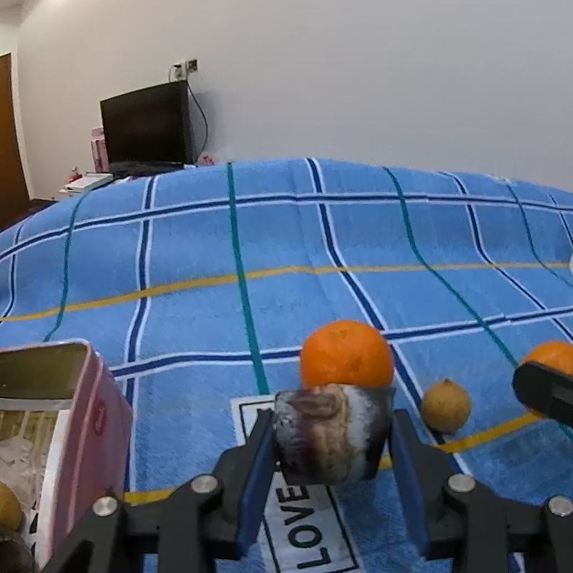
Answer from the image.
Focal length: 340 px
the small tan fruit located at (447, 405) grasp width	2.6 cm
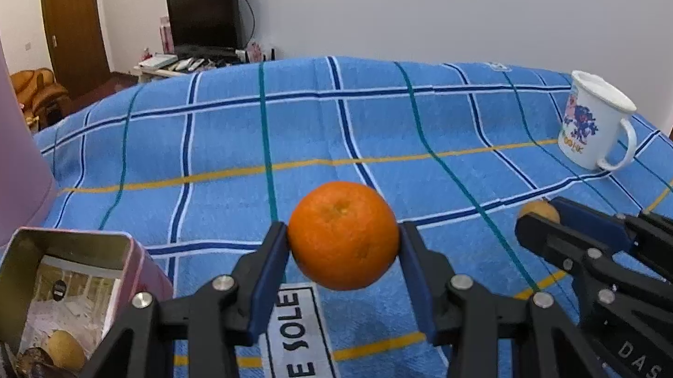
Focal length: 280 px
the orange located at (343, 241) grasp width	4.4 cm
